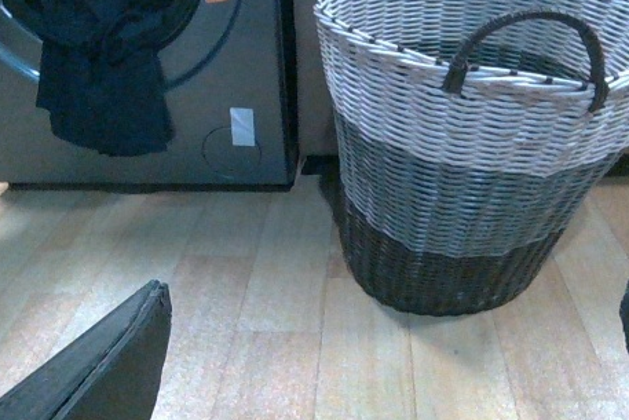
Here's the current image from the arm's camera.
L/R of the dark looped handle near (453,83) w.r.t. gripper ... right
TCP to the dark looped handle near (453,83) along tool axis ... 42cm
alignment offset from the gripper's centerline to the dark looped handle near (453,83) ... 10cm to the right, then 12cm down
